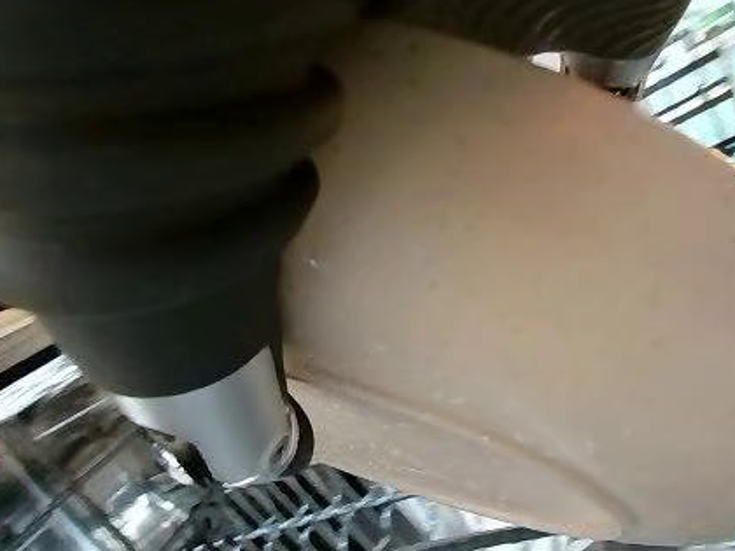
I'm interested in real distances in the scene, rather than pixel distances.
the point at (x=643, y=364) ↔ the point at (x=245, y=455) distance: 3in
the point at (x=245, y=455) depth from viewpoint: 4in
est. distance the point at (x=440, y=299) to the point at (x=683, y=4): 2in
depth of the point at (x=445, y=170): 3in
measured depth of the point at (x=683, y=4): 3in
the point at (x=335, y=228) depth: 3in
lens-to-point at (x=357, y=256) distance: 3in
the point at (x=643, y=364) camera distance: 3in
